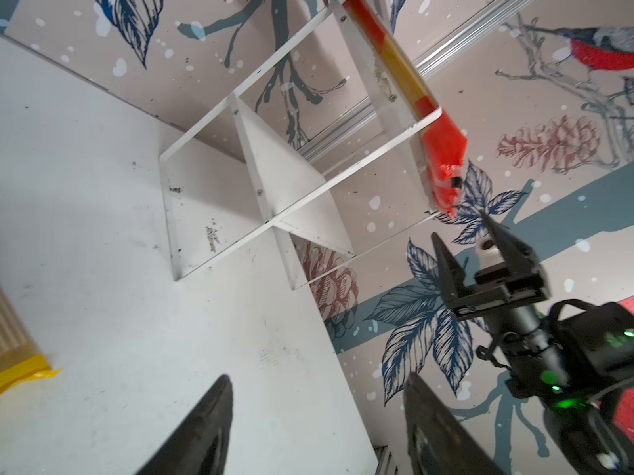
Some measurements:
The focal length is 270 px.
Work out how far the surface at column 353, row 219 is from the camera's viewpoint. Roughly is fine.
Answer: 0.72 m
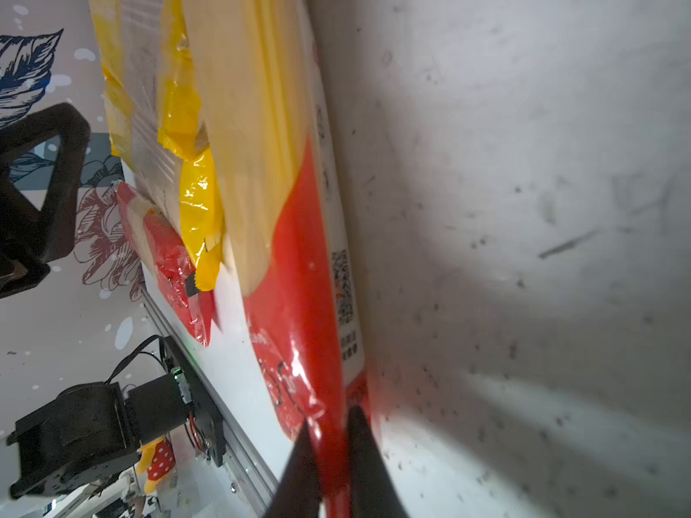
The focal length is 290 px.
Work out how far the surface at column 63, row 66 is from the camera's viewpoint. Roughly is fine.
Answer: 0.44 m
